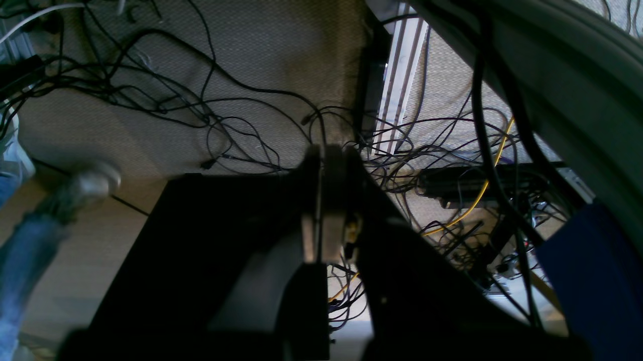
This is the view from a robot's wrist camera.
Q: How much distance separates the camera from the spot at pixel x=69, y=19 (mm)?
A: 537 millimeters
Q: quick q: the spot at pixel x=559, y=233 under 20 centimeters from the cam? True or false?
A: true
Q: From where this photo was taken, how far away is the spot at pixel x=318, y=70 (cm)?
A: 59.9 centimeters
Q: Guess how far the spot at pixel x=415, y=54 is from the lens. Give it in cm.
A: 53.8 centimeters
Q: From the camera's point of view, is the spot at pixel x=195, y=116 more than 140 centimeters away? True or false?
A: false
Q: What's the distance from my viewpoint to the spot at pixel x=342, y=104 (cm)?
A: 65.4 centimeters
